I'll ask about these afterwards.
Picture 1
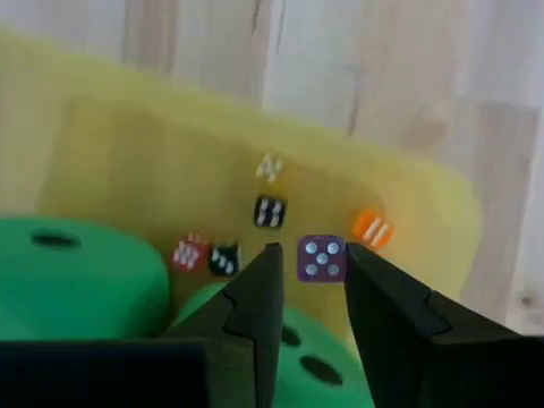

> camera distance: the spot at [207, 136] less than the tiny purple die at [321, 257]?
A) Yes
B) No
B
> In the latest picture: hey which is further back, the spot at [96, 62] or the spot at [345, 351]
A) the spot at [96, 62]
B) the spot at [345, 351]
A
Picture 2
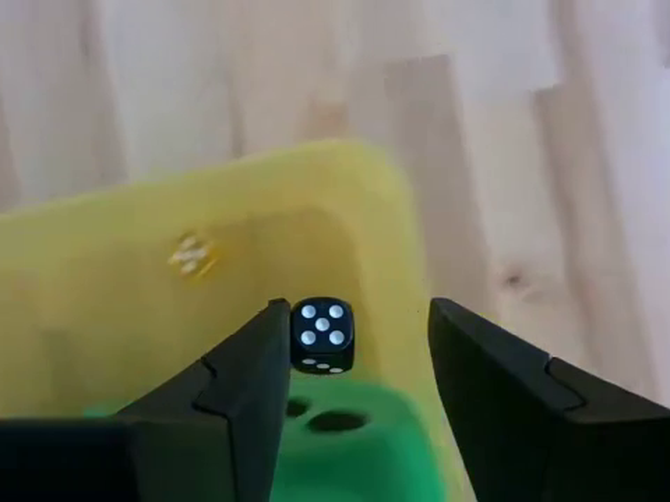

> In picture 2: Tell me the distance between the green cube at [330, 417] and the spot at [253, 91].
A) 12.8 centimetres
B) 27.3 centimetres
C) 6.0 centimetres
A
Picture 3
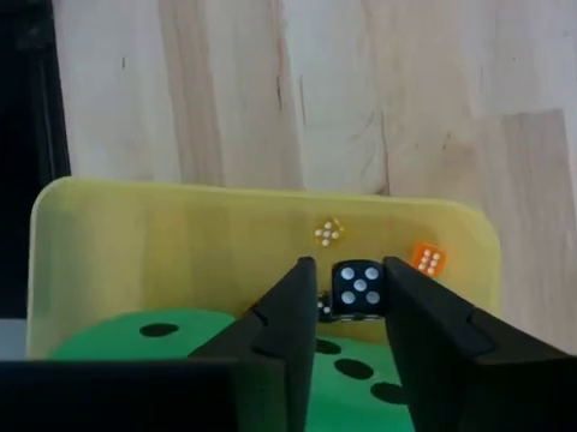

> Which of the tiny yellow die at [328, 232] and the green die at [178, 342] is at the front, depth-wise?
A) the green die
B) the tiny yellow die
A
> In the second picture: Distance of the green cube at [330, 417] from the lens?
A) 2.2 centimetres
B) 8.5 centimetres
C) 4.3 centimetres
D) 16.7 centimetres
D
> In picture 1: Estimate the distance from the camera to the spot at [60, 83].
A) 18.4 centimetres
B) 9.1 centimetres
A
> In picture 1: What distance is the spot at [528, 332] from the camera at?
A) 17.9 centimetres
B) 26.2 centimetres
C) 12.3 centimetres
A
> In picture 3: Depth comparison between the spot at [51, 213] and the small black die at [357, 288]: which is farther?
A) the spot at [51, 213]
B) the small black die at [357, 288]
A
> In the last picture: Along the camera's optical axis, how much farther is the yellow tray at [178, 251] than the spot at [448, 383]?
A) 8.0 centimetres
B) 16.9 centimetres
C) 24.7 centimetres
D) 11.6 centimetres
B
